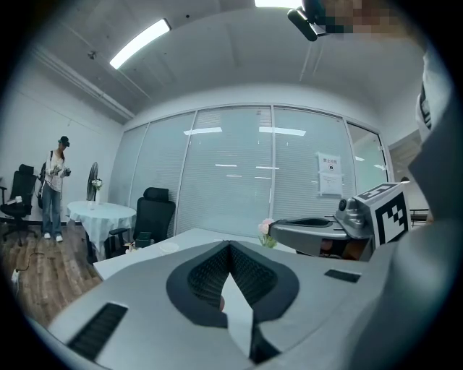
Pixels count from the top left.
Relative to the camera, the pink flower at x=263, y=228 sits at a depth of 48.1 cm.
